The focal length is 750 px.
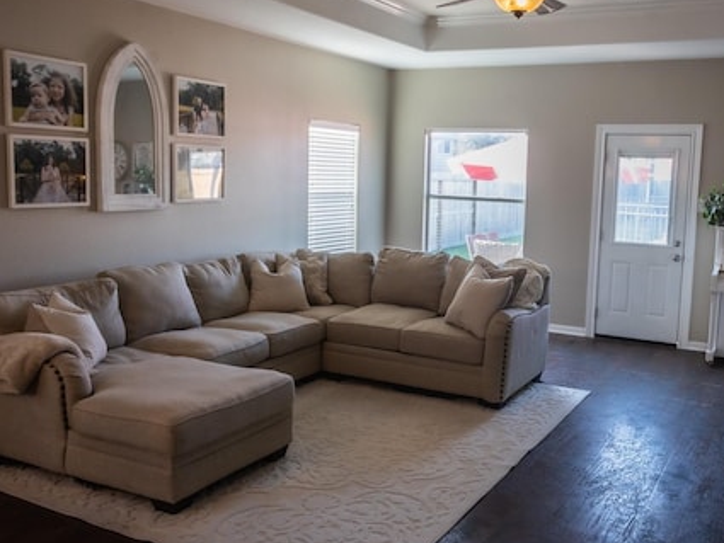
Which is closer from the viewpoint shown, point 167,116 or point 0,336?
point 0,336

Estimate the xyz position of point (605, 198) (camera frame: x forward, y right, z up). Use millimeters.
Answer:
(6848, 2291, 689)

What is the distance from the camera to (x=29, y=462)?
3774 millimetres

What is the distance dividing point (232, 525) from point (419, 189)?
5.11m

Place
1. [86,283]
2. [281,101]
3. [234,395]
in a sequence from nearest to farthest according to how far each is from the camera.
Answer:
[234,395] < [86,283] < [281,101]

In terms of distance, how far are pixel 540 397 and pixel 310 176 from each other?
120 inches

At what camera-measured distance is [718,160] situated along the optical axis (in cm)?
623

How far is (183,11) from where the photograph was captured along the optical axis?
533 cm

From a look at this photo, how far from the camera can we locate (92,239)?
492 cm

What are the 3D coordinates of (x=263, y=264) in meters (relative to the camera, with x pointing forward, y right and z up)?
(5.75, -0.74, 0.05)

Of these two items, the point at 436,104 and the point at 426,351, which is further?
the point at 436,104

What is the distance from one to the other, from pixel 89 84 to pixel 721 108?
498 centimetres

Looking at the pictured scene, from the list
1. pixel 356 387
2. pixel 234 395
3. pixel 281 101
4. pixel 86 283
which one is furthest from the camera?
pixel 281 101

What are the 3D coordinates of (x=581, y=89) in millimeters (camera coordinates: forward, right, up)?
(6817, 2058, 1708)

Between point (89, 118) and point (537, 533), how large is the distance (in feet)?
11.8

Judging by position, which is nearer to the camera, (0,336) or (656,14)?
(0,336)

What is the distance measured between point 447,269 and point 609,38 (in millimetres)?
2254

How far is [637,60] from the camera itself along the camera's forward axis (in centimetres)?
646

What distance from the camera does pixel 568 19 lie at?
5.92 metres

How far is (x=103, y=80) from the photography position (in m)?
4.81

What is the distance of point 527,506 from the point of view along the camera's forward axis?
11.5 ft

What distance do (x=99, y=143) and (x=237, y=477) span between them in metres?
2.35

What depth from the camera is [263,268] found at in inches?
224
